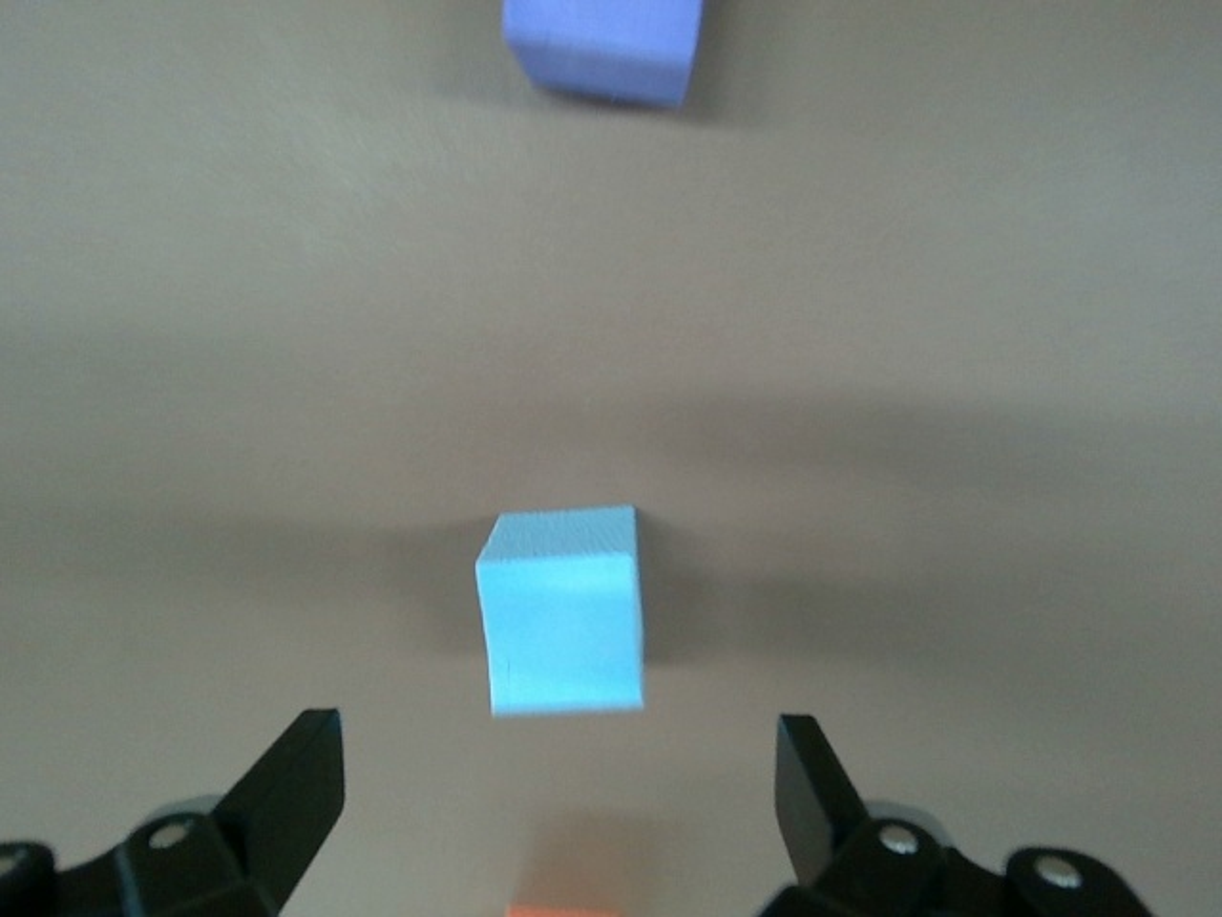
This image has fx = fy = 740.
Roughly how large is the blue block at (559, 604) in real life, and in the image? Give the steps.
Real size ≈ 8.1 cm
Endpoints: (553, 512), (566, 710)
Size in the image = √((566 - 553)² + (710 - 512)²) = 198 px
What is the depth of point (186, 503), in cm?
32.9
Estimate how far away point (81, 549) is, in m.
0.335
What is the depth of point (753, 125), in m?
0.286
